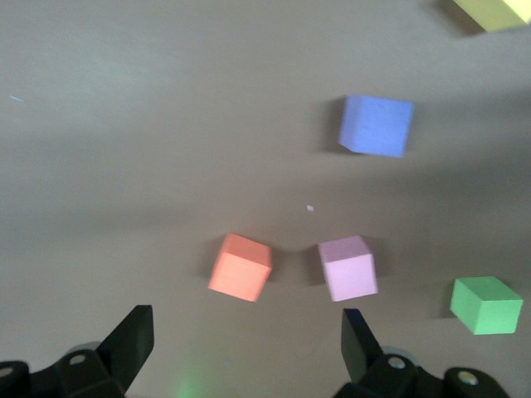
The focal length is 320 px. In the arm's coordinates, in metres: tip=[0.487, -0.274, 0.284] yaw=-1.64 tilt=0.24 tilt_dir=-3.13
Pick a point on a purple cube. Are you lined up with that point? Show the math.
Purple cube: at (347, 260)
Where the gripper would land: (256, 180)
Offset right in the picture ≈ 0.117 m
Offset up in the picture ≈ -0.095 m
Picture right, in the arm's axes = (cos(yaw), sin(yaw)) = (cos(-1.64), sin(-1.64)) = (-0.069, -0.998)
Picture up, in the arm's axes = (-sin(yaw), cos(yaw)) = (0.998, -0.069)
Move = offset right · picture right + offset up · picture up = 0.117 · (-0.069, -0.998) + (-0.095) · (0.998, -0.069) = (-0.103, -0.110) m
New position = tip + move = (0.487, -0.274) + (-0.103, -0.110) = (0.384, -0.384) m
Distance to move = √((-0.103)² + (-0.110)²) = 0.151 m
Lined up (within 0.02 m)? 0.151 ≥ 0.02, so no
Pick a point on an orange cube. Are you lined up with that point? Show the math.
Orange cube: at (242, 269)
Where the gripper would land: (256, 180)
Offset right in the picture ≈ -0.020 m
Offset up in the picture ≈ -0.102 m
Picture right, in the arm's axes = (cos(yaw), sin(yaw)) = (cos(-1.64), sin(-1.64)) = (-0.069, -0.998)
Picture up, in the arm's axes = (-sin(yaw), cos(yaw)) = (0.998, -0.069)
Move = offset right · picture right + offset up · picture up = -0.020 · (-0.069, -0.998) + (-0.102) · (0.998, -0.069) = (-0.100, 0.027) m
New position = tip + move = (0.487, -0.274) + (-0.100, 0.027) = (0.387, -0.247) m
Distance to move = √((-0.100)² + 0.027²) = 0.104 m
Lined up (within 0.02 m)? 0.104 ≥ 0.02, so no
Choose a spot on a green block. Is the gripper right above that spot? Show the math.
Green block: at (484, 304)
Where the gripper would land: (256, 180)
Offset right in the picture ≈ 0.312 m
Offset up in the picture ≈ -0.169 m
Picture right, in the arm's axes = (cos(yaw), sin(yaw)) = (cos(-1.64), sin(-1.64)) = (-0.069, -0.998)
Picture up, in the arm's axes = (-sin(yaw), cos(yaw)) = (0.998, -0.069)
Move = offset right · picture right + offset up · picture up = 0.312 · (-0.069, -0.998) + (-0.169) · (0.998, -0.069) = (-0.190, -0.300) m
New position = tip + move = (0.487, -0.274) + (-0.190, -0.300) = (0.297, -0.574) m
Distance to move = √((-0.190)² + (-0.300)²) = 0.355 m
Lined up (within 0.02 m)? 0.355 ≥ 0.02, so no
